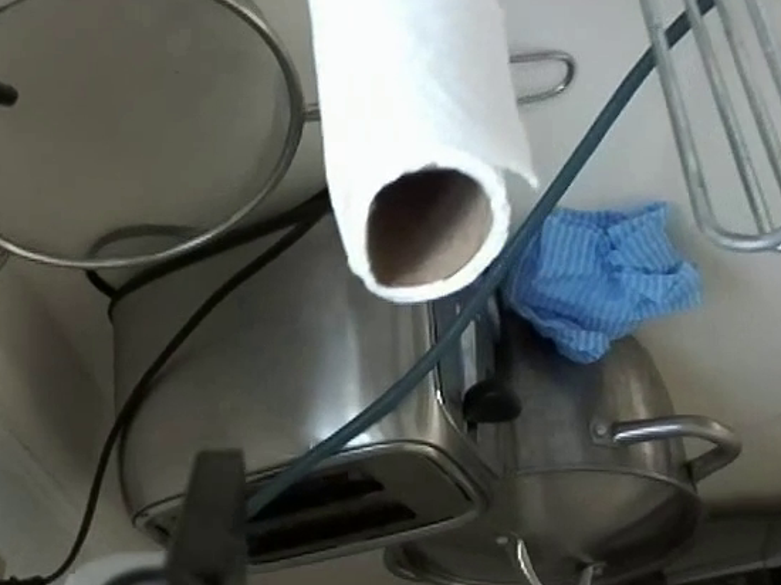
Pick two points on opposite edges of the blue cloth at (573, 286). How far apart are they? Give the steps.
True span ~ 10.9 cm
Edge pixels: (521, 315), (667, 235)
Span in pixels = sqrt((667 - 521)**2 + (315 - 235)**2) = 166 px
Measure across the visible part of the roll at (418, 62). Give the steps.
True span ~ 5.4 cm
Edge pixels: (318, 84), (506, 44)
Span in pixels = sqrt((506 - 318)**2 + (84 - 44)**2) = 192 px
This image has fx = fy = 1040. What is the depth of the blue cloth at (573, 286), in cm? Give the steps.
Distance from the camera = focal length * true span / span in pixels = 1040 * 10.9 / 166 = 68.3 cm
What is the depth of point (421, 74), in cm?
27.3
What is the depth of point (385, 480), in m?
0.627
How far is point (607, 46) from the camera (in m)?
0.580
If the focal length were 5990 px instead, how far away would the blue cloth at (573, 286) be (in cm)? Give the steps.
Distance from the camera = focal length * true span / span in pixels = 5990 * 10.9 / 166 = 393.3 cm
